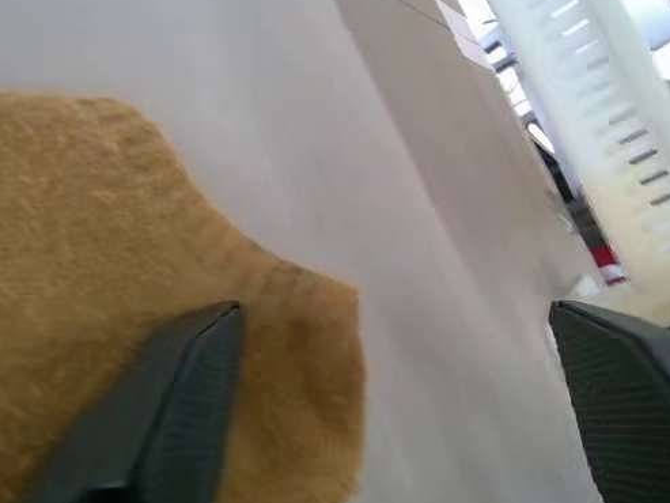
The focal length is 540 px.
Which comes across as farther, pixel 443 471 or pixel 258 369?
pixel 443 471

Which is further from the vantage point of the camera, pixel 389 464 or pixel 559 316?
pixel 389 464

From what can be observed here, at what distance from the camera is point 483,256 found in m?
0.29

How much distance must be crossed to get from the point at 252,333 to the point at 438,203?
0.19m

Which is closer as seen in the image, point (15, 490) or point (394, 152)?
point (15, 490)

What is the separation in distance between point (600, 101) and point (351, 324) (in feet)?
0.58

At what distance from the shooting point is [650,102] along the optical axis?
222 mm

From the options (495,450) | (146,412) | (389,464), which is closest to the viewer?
(146,412)

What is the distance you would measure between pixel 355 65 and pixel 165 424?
0.24m

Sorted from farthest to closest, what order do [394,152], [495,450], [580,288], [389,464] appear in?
1. [580,288]
2. [394,152]
3. [495,450]
4. [389,464]

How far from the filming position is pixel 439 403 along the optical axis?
17.9cm

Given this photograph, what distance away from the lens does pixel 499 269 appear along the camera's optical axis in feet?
0.99

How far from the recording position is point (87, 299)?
8.5 centimetres

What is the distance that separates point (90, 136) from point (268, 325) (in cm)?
4.9

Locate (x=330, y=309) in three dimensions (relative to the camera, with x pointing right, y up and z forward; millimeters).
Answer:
(-1, -13, 115)

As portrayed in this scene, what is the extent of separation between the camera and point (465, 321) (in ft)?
0.77

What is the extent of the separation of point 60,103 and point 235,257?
0.04m

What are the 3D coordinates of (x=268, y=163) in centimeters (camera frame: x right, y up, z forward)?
(-2.1, 2.7, 16.7)

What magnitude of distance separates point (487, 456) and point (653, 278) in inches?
4.66

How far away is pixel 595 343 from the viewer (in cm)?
8.3

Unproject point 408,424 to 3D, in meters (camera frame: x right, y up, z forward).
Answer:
(0.022, -0.052, 0.158)

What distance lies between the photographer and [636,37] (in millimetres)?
221

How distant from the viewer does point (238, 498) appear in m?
0.09
